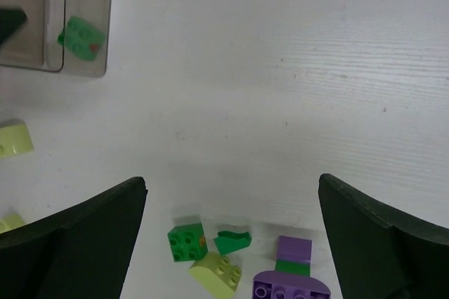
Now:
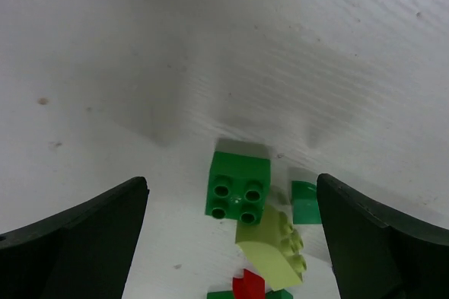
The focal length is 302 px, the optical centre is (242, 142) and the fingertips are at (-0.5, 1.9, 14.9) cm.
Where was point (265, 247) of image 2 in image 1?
[205, 270]
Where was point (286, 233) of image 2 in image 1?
[221, 264]
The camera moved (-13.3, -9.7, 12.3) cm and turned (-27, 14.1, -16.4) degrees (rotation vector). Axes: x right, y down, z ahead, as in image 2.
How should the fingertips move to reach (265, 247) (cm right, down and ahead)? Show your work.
In image 1: (205, 270)
Lens distortion: small
With the camera's turn undone = (205, 270) rotated by (27, -14.1, 16.4) degrees = (116, 99)
Shift in x = 116 - 265 = -149 px
Pixels from centre = 116 - 242 = -126 px
Depth = (focal length * move right - pixels from centre * move ahead) / shift = (302 * (-13.3) - (-126) * 12.3) / (-149) = (-4016.6 - (-1549.8)) / (-149) = -2466.8 / (-149) = 16.6 cm
Right of the camera = (x - centre x) * depth / focal length = (265 - 242) * 16.6 / 302 = 1.3 cm
Down from the camera = (y - centre y) * depth / focal length = (247 - 142) * 16.6 / 302 = 5.8 cm
From the fingertips = (right, down, depth) - fingertips = (1.3, 5.8, 16.6) - (-0.5, 1.9, 14.9) = (1.8, 3.9, 1.7) cm
Between the fingers? no
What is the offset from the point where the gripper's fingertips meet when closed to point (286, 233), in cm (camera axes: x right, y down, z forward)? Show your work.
In image 1: (221, 264)
Lens distortion: small
With the camera's turn undone = (221, 264) rotated by (27, -14.1, 16.4) degrees = (133, 98)
Shift in x = 133 - 286 = -153 px
Pixels from centre = 133 - 242 = -109 px
Depth = (focal length * move right - pixels from centre * move ahead) / shift = (302 * (-13.3) - (-109) * 12.3) / (-153) = (-4016.6 - (-1340.7)) / (-153) = -2675.9 / (-153) = 17.5 cm
Right of the camera = (x - centre x) * depth / focal length = (286 - 242) * 17.5 / 302 = 2.5 cm
Down from the camera = (y - centre y) * depth / focal length = (233 - 142) * 17.5 / 302 = 5.3 cm
From the fingertips = (right, down, depth) - fingertips = (2.5, 5.3, 17.5) - (-0.5, 1.9, 14.9) = (3.0, 3.4, 2.6) cm
Between the fingers? no
